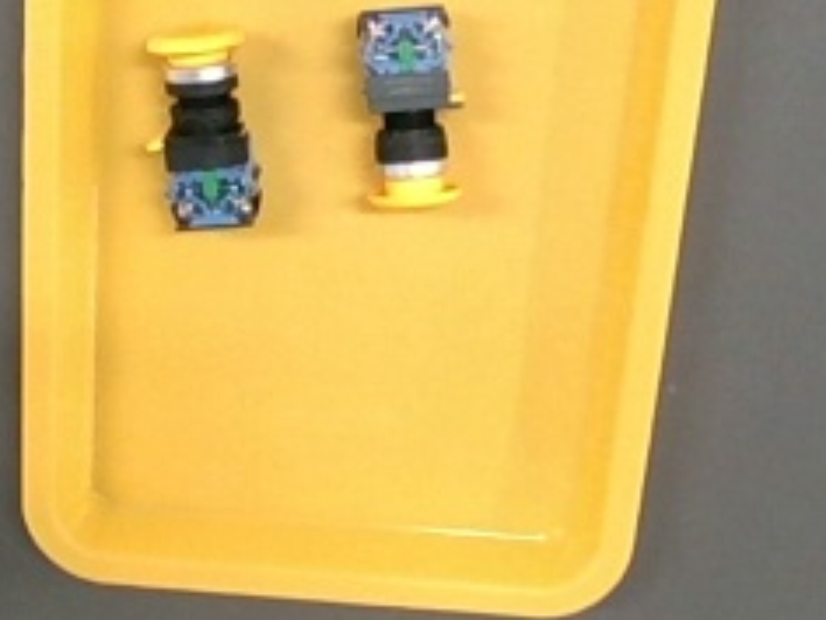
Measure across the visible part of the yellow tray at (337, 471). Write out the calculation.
Actual size ≈ 26.7 cm
Opposite edges: (23, 171), (683, 224)
Size in the image = √((683 − 23)² + (224 − 171)²) = 662 px
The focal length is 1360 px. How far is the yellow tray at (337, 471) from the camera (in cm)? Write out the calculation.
Depth = focal length × actual size ÷ size in the image = 1360 × 26.7 ÷ 662 = 54.9 cm
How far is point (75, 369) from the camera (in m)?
0.584
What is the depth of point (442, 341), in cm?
58.9
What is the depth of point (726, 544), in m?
0.613
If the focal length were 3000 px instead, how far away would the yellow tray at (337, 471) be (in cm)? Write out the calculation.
Depth = focal length × actual size ÷ size in the image = 3000 × 26.7 ÷ 662 = 121.0 cm
